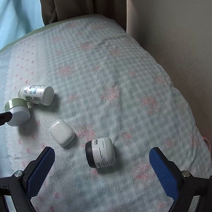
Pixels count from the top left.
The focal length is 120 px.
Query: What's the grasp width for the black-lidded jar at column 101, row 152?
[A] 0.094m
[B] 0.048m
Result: [B]
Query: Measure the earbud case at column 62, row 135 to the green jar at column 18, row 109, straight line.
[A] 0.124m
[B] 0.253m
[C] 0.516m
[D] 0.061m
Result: [A]
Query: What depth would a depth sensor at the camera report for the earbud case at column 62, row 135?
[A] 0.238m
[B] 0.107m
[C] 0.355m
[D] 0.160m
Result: [A]
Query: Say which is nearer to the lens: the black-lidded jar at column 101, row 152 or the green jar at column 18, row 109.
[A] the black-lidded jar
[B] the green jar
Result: [A]
